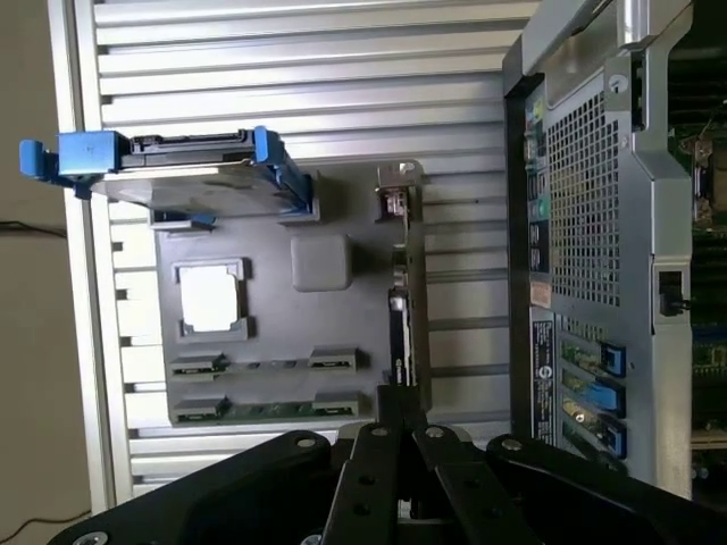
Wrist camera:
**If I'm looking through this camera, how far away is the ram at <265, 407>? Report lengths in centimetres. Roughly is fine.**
36

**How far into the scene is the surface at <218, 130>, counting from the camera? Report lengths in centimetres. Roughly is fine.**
37

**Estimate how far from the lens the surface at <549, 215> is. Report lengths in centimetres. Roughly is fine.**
30

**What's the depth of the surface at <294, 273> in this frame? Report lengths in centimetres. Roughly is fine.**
22

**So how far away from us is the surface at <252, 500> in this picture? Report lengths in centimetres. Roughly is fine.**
9

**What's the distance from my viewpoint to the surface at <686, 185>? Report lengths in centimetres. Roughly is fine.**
19

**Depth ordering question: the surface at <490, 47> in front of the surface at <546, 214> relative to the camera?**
No

